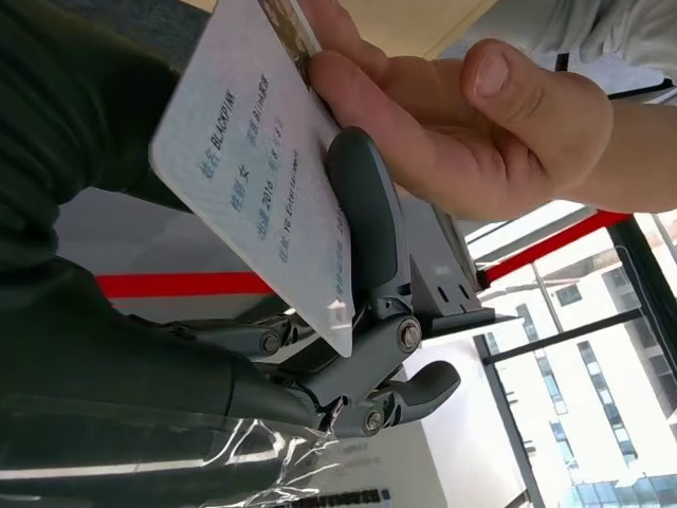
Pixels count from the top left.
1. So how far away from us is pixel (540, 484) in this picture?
around 382 cm
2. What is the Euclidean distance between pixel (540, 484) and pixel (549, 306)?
around 157 cm
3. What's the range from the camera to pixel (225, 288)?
around 98 cm
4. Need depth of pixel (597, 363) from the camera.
around 355 cm
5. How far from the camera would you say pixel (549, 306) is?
around 386 cm
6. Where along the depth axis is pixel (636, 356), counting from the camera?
around 335 cm
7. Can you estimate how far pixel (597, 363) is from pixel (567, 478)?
around 103 cm
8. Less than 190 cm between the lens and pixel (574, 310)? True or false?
false
